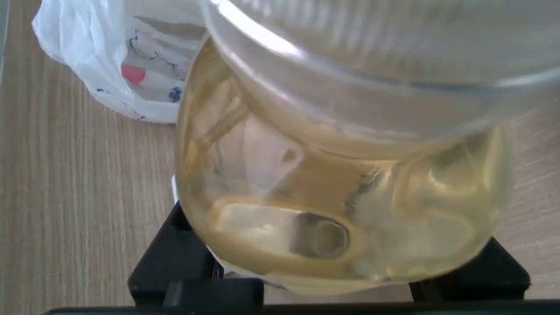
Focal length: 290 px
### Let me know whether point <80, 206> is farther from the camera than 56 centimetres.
No

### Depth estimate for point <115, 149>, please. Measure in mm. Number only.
267

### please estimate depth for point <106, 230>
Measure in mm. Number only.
234

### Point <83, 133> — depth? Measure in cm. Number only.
26

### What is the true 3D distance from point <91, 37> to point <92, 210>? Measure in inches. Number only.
6

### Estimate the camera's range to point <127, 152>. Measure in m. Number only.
0.27

